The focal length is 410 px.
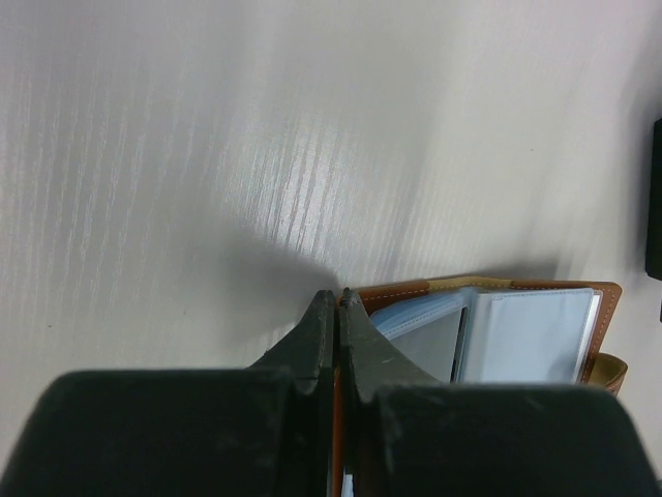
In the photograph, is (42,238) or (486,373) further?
(486,373)

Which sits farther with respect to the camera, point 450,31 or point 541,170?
point 541,170

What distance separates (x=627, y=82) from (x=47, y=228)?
0.242 metres

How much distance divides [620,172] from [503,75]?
0.103 meters

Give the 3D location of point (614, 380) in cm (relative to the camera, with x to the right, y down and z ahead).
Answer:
(14.1, 6.6, 20.1)

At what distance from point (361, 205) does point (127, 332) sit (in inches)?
3.41

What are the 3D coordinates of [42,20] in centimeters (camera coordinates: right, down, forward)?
(-6.8, -5.3, 9.2)

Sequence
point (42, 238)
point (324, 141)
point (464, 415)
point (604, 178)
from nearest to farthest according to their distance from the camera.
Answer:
1. point (464, 415)
2. point (42, 238)
3. point (324, 141)
4. point (604, 178)

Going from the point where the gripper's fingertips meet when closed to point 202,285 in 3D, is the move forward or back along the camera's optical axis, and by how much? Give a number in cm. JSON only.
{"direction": "back", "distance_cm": 2.1}

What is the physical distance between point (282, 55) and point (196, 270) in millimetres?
70

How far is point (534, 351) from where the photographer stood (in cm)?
19.0

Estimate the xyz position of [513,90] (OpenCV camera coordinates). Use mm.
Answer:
(71, -64, 161)

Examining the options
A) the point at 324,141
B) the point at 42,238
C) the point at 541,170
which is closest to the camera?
the point at 42,238

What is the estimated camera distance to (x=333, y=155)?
0.135m

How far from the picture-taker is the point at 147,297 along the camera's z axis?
0.399ft

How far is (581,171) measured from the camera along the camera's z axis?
0.641 feet

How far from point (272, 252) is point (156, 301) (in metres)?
0.039

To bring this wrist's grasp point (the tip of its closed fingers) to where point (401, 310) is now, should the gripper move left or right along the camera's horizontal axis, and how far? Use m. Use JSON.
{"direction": "right", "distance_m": 0.025}

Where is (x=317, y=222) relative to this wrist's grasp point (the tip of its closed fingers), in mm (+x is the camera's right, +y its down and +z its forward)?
(-8, -28, -10)

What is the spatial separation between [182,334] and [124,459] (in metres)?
0.106

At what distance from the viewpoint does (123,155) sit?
4.24 inches

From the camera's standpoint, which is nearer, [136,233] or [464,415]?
[464,415]

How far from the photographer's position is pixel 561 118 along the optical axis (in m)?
0.178

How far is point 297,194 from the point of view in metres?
0.133

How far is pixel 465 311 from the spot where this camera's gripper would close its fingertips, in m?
0.060

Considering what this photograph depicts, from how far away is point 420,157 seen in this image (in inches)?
5.93

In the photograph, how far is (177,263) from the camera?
4.82 inches
